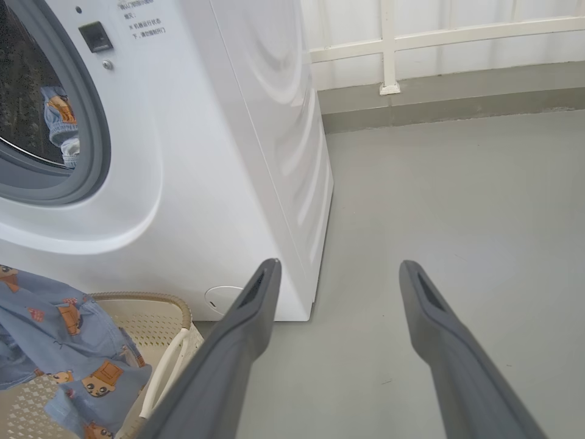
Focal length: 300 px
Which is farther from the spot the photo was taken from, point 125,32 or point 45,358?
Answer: point 45,358
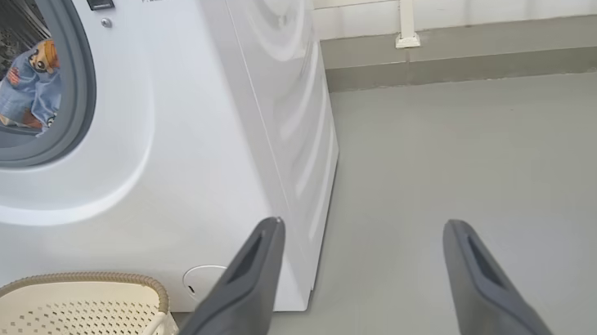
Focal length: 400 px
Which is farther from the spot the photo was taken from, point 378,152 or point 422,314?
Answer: point 378,152
